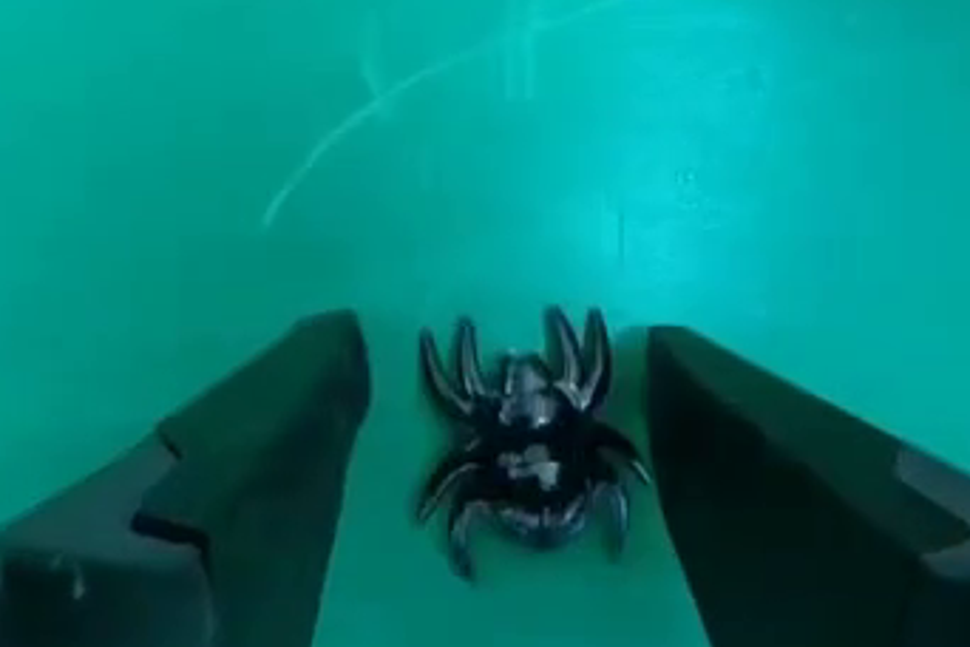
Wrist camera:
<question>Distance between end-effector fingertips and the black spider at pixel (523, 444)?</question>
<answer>0.5 inches</answer>
